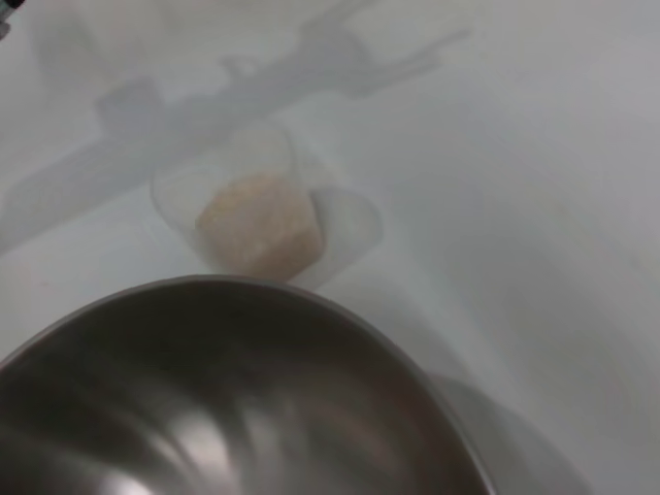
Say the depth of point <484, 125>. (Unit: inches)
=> 14.6 inches
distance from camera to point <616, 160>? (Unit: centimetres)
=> 33.9 centimetres
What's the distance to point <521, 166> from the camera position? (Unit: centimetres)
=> 34.9 centimetres
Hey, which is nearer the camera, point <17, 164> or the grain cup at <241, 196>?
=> The grain cup at <241, 196>
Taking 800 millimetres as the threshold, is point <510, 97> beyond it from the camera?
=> No
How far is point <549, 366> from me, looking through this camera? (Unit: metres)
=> 0.284 metres
